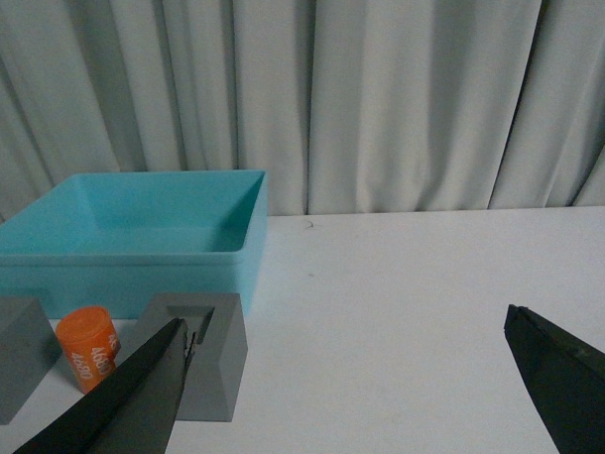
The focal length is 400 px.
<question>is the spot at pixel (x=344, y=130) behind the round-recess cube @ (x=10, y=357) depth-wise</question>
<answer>yes</answer>
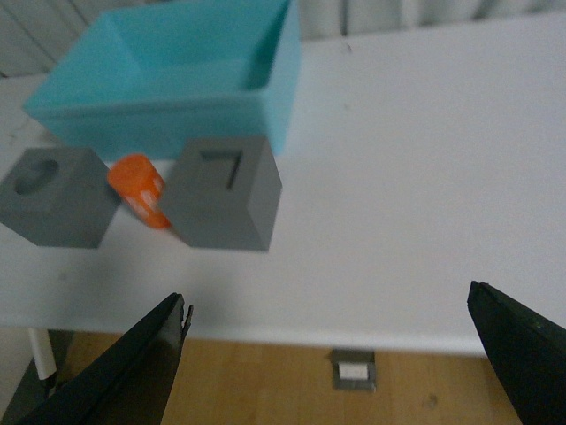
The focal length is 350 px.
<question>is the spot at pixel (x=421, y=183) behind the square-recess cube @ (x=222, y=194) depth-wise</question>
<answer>yes</answer>
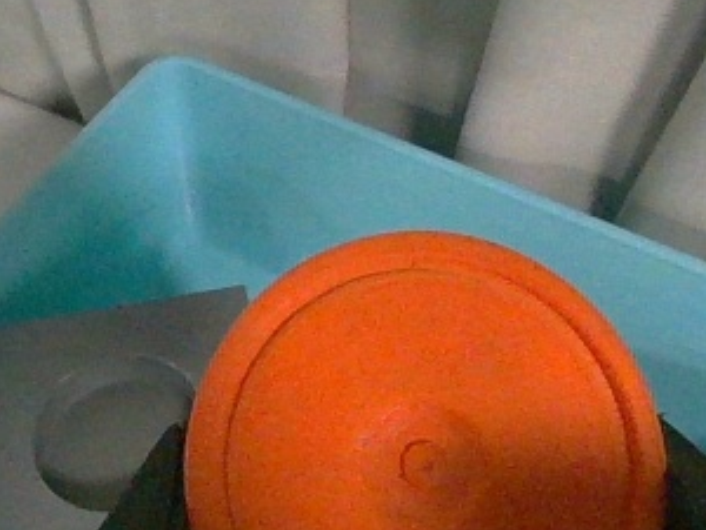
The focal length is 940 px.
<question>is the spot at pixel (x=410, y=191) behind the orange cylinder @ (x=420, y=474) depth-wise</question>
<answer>yes</answer>
